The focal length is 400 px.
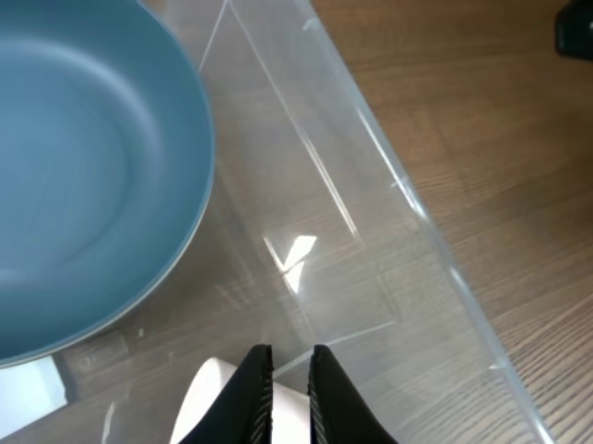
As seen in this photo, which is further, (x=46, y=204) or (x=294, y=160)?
(x=294, y=160)

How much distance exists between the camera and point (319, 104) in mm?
189

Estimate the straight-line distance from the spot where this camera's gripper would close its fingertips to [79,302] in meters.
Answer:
0.147

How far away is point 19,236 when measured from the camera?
20.8 centimetres

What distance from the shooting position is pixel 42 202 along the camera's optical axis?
21.6 centimetres

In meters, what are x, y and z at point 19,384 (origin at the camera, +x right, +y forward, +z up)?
(-0.144, 0.206, -0.085)

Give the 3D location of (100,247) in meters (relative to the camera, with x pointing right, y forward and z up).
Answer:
(-0.107, 0.218, -0.014)

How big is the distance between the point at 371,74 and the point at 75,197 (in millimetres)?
265

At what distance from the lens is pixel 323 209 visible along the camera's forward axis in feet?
0.991

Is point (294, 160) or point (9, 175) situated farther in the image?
point (294, 160)

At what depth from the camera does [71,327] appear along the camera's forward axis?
0.587ft

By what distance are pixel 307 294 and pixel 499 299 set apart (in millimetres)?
170

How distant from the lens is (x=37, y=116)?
0.222 meters

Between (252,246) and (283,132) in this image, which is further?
(283,132)

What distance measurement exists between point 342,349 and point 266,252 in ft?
0.276

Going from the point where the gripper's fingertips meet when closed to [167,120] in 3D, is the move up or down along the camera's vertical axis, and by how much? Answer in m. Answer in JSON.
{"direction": "up", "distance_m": 0.091}

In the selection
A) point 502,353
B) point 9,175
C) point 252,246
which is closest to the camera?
point 9,175

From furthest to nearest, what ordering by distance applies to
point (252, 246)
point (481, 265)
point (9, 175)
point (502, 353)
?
point (481, 265), point (502, 353), point (252, 246), point (9, 175)

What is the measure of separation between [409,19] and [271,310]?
0.326m

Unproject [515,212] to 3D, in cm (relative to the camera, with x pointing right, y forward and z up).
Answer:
(20.1, 36.7, 0.9)

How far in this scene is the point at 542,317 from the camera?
33.9 centimetres

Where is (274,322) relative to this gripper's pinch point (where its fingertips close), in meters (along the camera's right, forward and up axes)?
(-0.013, 0.168, -0.032)

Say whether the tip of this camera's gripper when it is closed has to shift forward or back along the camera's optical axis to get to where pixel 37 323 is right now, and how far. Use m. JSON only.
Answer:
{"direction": "forward", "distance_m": 0.090}

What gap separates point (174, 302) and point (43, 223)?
0.277 ft

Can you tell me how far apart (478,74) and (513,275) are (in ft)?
0.690

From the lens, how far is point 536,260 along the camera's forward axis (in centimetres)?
35.7

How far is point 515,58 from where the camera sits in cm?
44.3
